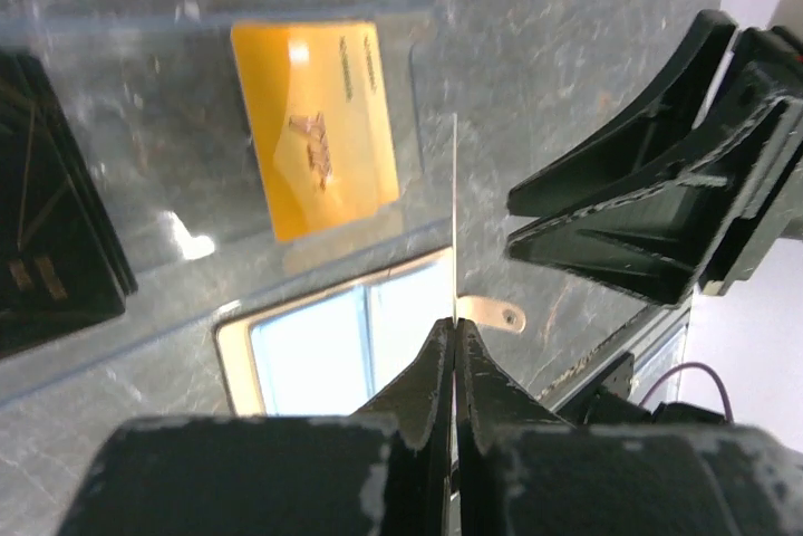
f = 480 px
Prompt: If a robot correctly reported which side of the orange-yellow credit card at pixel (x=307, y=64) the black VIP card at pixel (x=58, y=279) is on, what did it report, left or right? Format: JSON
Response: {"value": "left"}

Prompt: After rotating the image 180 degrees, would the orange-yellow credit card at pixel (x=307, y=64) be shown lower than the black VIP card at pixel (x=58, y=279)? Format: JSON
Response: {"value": "yes"}

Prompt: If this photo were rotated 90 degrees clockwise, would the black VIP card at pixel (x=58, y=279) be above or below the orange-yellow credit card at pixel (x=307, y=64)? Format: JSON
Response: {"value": "above"}

